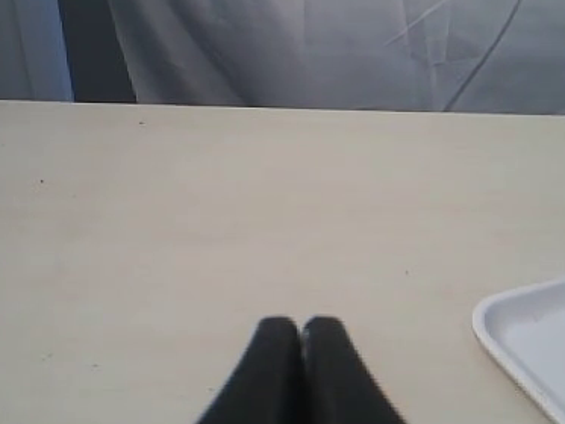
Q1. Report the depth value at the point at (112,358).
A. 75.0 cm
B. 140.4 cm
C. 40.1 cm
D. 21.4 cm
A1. C

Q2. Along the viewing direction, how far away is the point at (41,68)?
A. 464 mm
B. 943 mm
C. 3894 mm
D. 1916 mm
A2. B

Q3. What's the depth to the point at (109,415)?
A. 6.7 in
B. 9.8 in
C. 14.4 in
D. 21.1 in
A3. C

